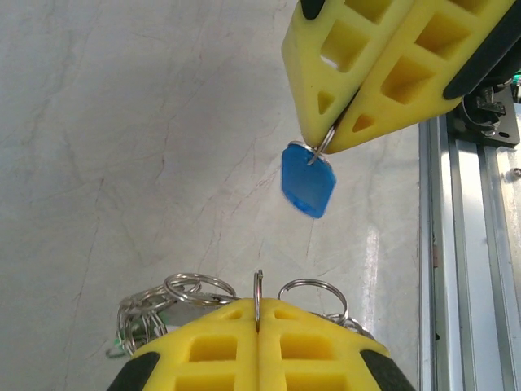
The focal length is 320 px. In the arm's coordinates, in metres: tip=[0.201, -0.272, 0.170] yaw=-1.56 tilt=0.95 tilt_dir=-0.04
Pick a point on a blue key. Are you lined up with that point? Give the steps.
Blue key: at (308, 183)
Going straight down, the gripper lands at: (243, 348)
Error right in the picture: about 0.015 m
Error up in the picture: about 0.038 m
Picture right, in the arm's axes = (cos(yaw), sin(yaw)) = (cos(-1.56), sin(-1.56)) = (0.011, -1.000)
Picture up, in the arm's axes = (-sin(yaw), cos(yaw)) = (1.000, 0.011)
Move = error right * picture right + error up * picture up = 0.015 * (0.011, -1.000) + 0.038 * (1.000, 0.011) = (0.038, -0.015) m
Goal = tip + move = (0.201, -0.272) + (0.038, -0.015) = (0.239, -0.287) m
Length of the move = sqrt(0.038^2 + (-0.015)^2) = 0.041 m
Lined up (within 0.02 m)? 0.041 >= 0.02, so no
